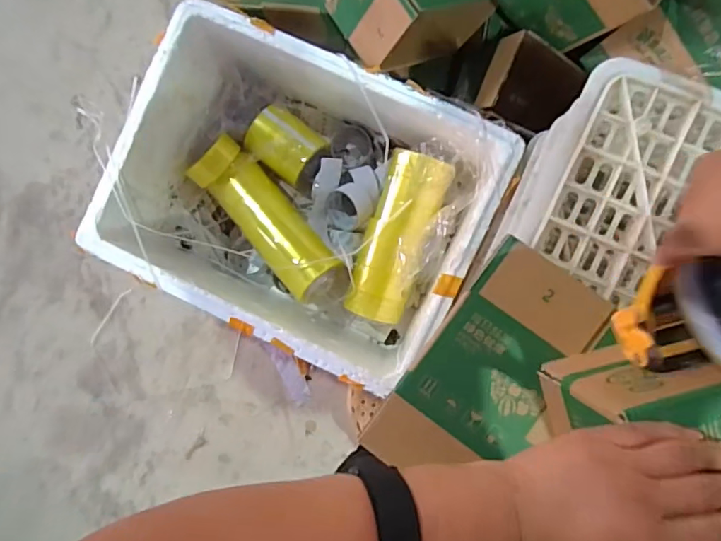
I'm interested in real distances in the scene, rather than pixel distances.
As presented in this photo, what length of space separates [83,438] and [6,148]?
68.2 centimetres

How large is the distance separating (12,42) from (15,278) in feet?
1.783

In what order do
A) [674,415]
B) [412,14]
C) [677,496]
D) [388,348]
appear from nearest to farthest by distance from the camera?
[677,496] → [674,415] → [412,14] → [388,348]

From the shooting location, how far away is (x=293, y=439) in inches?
43.62

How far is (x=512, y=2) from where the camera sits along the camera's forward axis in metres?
0.850

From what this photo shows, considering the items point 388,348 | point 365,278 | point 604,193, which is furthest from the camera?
point 388,348

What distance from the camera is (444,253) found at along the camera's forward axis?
936 millimetres

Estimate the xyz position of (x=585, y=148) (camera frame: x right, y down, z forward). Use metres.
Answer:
(0.228, -0.123, 0.544)

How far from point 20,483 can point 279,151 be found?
921mm

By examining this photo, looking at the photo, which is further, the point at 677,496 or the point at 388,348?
the point at 388,348

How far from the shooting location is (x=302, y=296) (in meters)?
0.965

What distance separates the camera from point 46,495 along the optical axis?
113.8cm

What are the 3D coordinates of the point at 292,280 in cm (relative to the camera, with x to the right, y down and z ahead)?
(-12.4, 1.8, 96.6)

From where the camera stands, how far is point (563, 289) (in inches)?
20.76

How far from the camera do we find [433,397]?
1.758 feet

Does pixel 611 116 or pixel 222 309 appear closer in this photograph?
pixel 611 116

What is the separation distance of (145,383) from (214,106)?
60.2cm

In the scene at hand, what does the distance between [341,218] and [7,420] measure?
2.846ft

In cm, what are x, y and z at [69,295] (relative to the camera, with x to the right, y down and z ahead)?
(-64.1, 5.6, 114.9)

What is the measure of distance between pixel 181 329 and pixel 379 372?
52.9 centimetres

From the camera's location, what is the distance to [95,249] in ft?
2.769

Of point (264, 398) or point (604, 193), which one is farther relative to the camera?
point (264, 398)

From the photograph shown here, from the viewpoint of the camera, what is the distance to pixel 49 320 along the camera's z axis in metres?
1.143
